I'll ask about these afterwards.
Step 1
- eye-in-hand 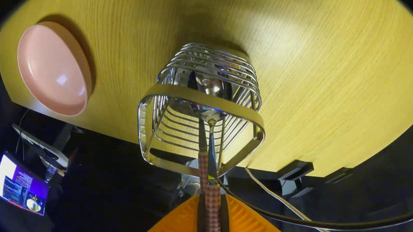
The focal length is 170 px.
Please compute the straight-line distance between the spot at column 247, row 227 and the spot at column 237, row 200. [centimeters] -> 3.7
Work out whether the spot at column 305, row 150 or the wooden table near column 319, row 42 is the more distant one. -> spot at column 305, row 150
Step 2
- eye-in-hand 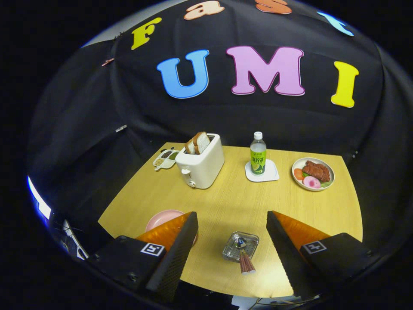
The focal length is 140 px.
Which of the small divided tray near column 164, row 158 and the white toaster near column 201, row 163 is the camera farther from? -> small divided tray
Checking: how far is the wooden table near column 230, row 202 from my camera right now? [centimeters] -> 47.4
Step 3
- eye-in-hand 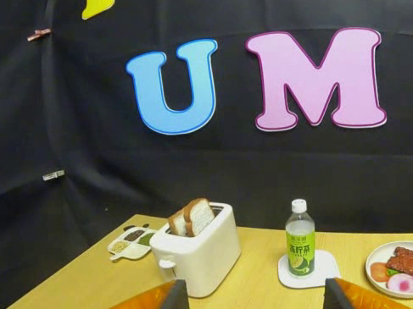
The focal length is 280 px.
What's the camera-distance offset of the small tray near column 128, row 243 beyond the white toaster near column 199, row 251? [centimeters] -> 29.7
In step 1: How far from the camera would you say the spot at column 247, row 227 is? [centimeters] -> 7.8
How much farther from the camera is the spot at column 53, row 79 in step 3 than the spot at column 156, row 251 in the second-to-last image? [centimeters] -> 97.6
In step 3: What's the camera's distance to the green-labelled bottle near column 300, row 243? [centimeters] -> 50.0
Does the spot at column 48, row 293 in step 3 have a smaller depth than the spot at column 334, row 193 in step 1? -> no
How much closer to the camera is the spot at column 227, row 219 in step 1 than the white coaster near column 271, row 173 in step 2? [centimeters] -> 44.2
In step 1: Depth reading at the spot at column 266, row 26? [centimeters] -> 12.7
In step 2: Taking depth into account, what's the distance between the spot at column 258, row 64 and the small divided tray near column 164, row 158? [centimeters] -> 74.1
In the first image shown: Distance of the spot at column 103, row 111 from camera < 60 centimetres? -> yes
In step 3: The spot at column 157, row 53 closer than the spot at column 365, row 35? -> no
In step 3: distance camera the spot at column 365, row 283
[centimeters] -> 44.9
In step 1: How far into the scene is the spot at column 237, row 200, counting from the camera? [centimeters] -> 11.4
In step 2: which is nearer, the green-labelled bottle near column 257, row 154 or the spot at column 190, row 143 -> green-labelled bottle near column 257, row 154
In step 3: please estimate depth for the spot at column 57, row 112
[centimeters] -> 107.4
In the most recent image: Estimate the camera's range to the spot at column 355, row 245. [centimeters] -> 59.7
